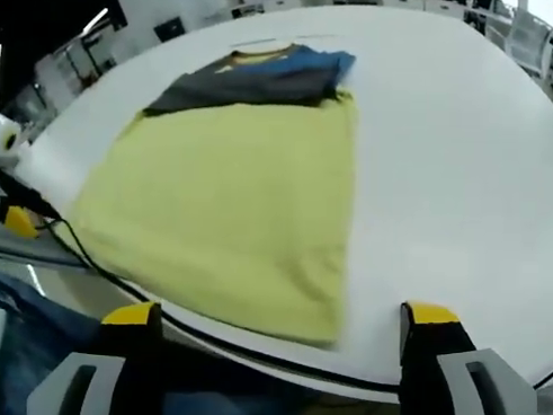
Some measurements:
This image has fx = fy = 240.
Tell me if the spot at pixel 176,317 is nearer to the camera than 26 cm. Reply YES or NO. YES
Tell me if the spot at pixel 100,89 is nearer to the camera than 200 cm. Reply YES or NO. YES
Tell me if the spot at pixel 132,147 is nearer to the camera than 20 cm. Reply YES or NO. NO
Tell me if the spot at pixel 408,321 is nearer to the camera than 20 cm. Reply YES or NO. YES
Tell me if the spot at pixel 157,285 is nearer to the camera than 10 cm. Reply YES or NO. NO
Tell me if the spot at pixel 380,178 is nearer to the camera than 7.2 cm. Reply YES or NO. NO
